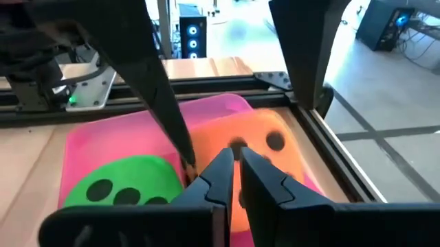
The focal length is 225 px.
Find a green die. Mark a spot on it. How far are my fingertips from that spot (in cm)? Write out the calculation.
Where the fingertips would meet: pixel (240, 160), depth ~ 10.9 cm
Green die: pixel (127, 185), depth ~ 15.5 cm
Forward = object depth - fingertip depth = 15.5 - 10.9 = 4.6 cm
Right of the fingertips ~ -7.3 cm
Down from the fingertips ~ 2.6 cm
Straight-line distance = sqrt(forward**2 + right**2 + down**2) = sqrt(4.6**2 + (-7.3)**2 + 2.6**2) = 9.0 cm
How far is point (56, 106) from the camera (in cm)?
30.7
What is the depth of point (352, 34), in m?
3.076
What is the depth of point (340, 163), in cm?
26.6
